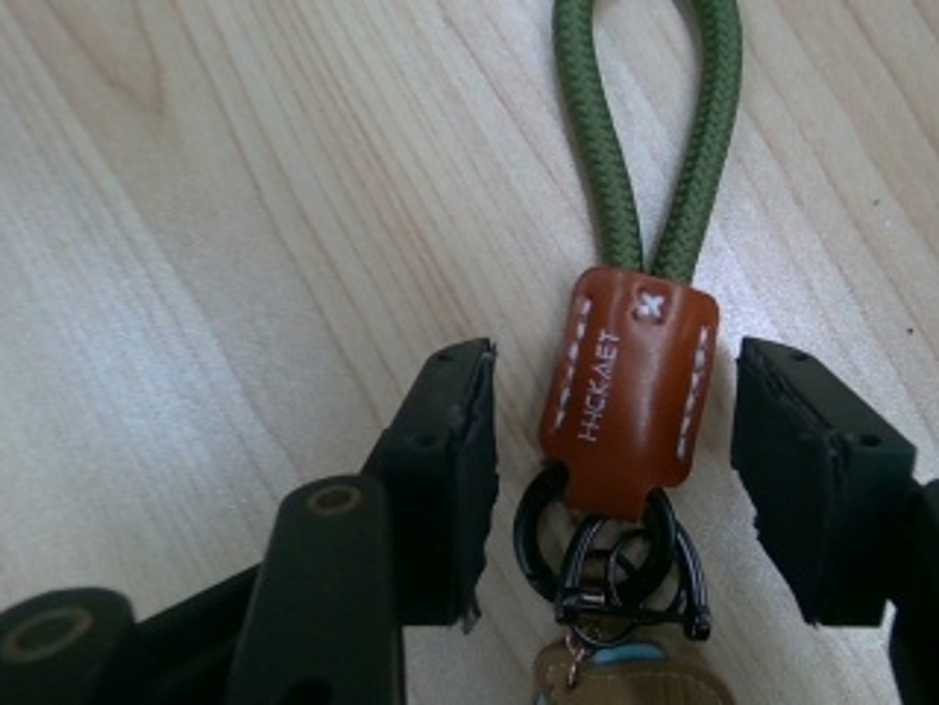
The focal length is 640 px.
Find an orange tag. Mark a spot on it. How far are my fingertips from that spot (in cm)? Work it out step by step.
Where the fingertips would meet: at (612, 389), depth ~ 11.2 cm
Orange tag: at (626, 403), depth ~ 10.2 cm
Forward = object depth - fingertip depth = 10.2 - 11.2 = -1.0 cm
Right of the fingertips ~ 0.1 cm
Down from the fingertips ~ 0.2 cm
Total distance = sqrt(forward**2 + right**2 + down**2) = sqrt((-1.0)**2 + 0.1**2 + 0.2**2) = 1.0 cm
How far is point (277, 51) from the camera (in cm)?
11.5
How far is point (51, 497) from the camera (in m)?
0.113
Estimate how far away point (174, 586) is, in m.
0.112
